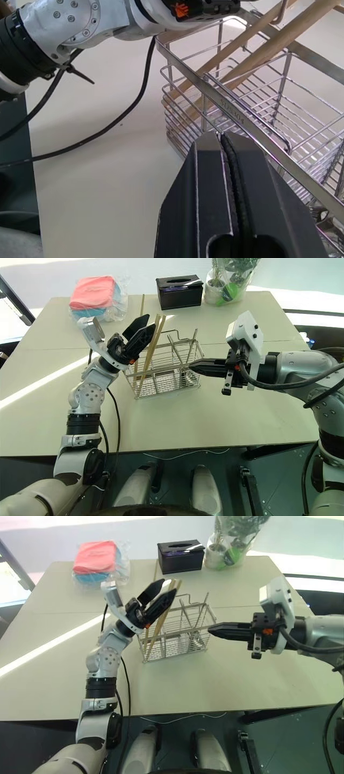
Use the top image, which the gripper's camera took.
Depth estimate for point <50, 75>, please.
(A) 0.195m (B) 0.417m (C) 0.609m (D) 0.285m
(D)
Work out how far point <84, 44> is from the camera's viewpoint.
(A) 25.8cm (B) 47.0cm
(A)
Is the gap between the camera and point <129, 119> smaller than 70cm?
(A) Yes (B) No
(A)
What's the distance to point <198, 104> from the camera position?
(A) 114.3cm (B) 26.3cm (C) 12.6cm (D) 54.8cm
(B)
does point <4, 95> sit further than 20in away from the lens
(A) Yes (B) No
(B)
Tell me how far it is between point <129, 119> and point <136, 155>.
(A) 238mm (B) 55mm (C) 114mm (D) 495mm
(B)
